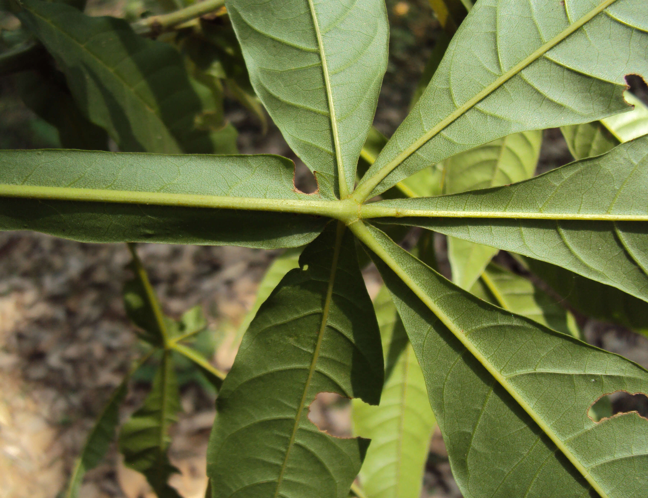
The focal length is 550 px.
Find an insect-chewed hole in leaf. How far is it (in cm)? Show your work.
Position in the image: (331, 414)
Opposite edges: (316, 396), (350, 436)
Span in pixels = sqrt((350 - 316)^2 + (436 - 396)^2) = 52 px
Physical span ≈ 1.5 cm
Distance from the camera = focal length * physical span / span in pixels = 550 * 1.5 / 52 = 15.9 cm
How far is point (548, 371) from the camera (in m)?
0.055
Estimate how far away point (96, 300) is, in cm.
17.4
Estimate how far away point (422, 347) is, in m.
0.056
